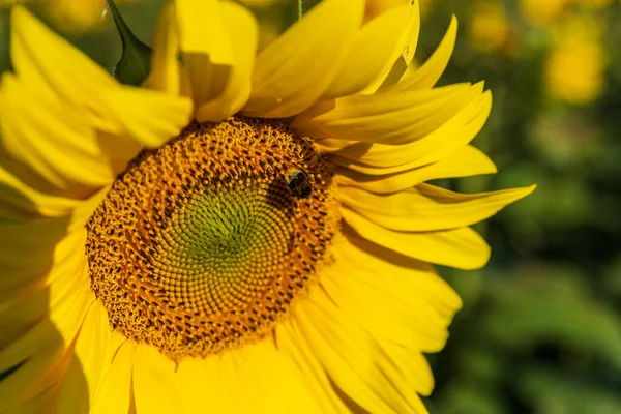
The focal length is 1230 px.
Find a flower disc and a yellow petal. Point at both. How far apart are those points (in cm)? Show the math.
Flower disc: pixel (211, 236), depth ≈ 51.4 cm
Yellow petal: pixel (430, 207), depth ≈ 53.4 cm
Difference across the image ≈ 9.4 cm
Depth difference = 53.4 - 51.4 = 2.0 cm
Straight-line distance = sqrt(difference across the image^2 + depth difference^2) = sqrt(9.4^2 + 2.0^2) = 9.6 cm
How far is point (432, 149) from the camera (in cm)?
51.0
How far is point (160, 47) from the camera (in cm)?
42.6
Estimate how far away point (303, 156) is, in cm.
51.5
